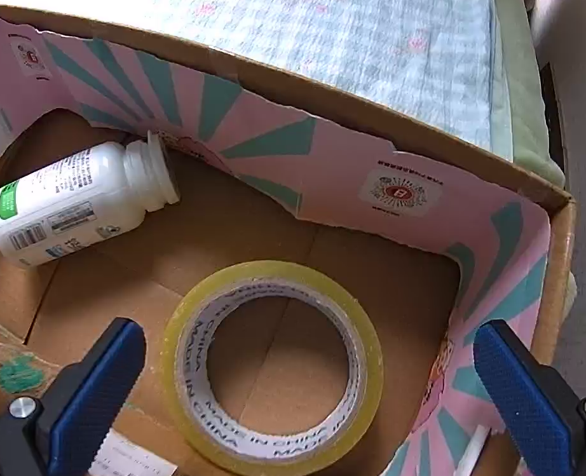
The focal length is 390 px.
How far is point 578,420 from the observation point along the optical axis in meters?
0.061

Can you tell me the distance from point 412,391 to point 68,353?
0.191 metres

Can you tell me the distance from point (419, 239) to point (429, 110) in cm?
9.8

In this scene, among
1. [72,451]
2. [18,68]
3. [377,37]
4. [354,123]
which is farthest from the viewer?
[377,37]

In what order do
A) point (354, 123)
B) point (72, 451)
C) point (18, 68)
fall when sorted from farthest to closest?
point (18, 68), point (354, 123), point (72, 451)

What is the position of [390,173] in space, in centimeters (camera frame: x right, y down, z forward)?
(3.7, -2.4, 14.4)

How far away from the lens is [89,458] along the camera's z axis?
0.239 feet

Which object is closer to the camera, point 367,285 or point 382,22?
point 367,285

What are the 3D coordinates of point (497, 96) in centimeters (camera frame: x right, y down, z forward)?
(14.7, -10.0, 23.9)

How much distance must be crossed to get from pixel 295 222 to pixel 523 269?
0.394ft

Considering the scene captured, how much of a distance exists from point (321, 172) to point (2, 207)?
0.546 feet

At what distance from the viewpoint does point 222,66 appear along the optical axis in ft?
0.428

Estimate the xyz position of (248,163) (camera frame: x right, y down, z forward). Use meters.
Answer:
(-0.022, -0.036, 0.186)

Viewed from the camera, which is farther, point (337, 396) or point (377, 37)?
point (377, 37)

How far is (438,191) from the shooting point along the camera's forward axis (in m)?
0.144

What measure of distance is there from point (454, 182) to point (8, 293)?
25.8 cm

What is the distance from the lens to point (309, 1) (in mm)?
261

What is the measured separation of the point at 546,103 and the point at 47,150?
2.079 feet

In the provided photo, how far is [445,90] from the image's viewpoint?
24.0 cm

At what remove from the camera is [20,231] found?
0.164 metres

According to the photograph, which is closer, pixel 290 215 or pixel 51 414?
pixel 51 414

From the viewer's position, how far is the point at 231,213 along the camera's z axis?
0.213 metres

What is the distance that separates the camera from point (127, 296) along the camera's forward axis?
0.203 meters
